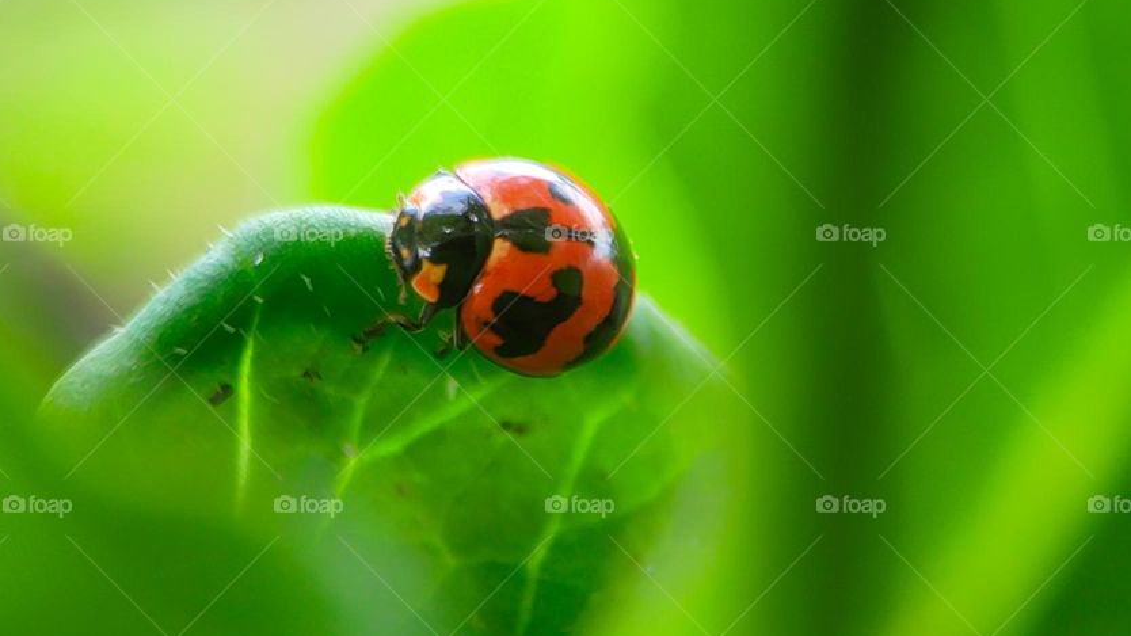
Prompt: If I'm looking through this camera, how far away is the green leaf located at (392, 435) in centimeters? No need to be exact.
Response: 4

